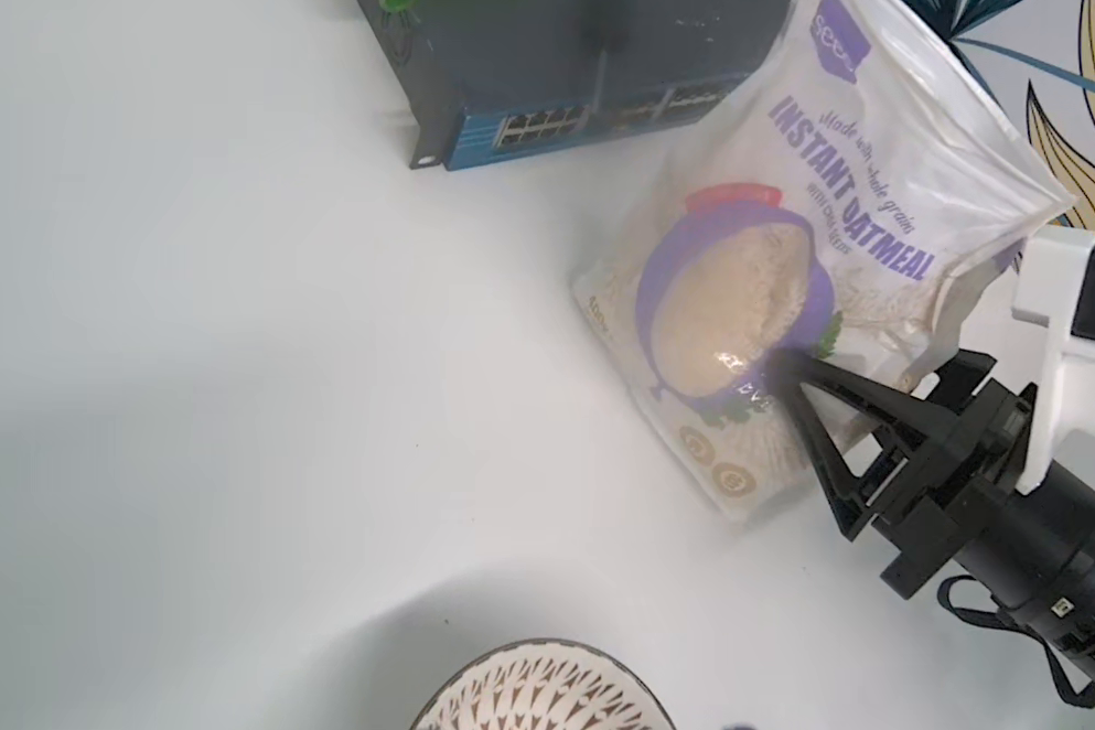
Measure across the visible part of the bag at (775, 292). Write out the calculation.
Actual size: about 21.0 cm
Endpoints: (662, 436), (958, 62)
Apparent size = sqrt((958 - 662)^2 + (436 - 62)^2) = 477 px
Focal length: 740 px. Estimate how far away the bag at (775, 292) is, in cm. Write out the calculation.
Distance = focal length * actual size / apparent size = 740 * 21.0 / 477 = 32.6 cm
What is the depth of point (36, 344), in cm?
30.2
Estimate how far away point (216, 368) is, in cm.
32.6
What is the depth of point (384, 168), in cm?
41.2
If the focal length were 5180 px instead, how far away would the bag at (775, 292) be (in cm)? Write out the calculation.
Distance = focal length * actual size / apparent size = 5180 * 21.0 / 477 = 228.1 cm
